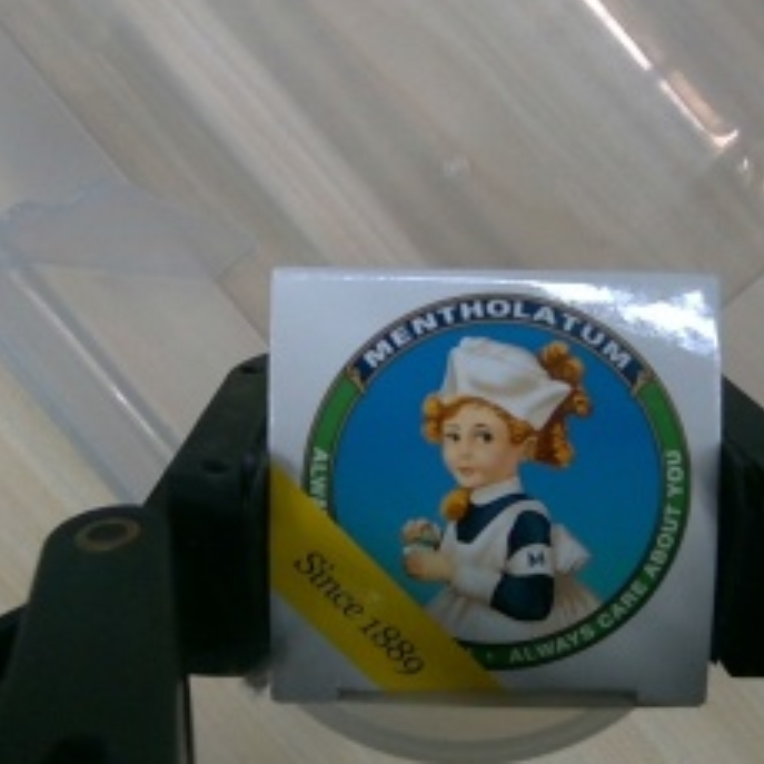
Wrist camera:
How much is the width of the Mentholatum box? 48mm
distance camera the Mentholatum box 78mm
